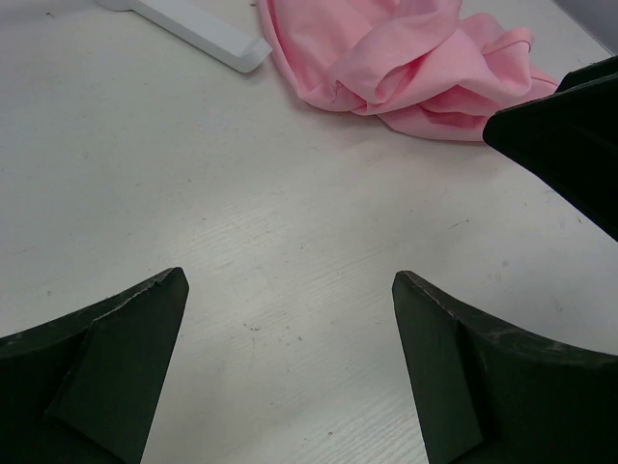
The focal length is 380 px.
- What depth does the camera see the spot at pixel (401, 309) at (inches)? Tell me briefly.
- Roughly 5.5 inches from the viewpoint.
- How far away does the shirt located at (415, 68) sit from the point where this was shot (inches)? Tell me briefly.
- Roughly 13.0 inches.
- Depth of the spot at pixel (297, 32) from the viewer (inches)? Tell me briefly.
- Roughly 14.6 inches.
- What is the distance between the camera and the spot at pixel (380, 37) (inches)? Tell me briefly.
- Looks like 12.6 inches.
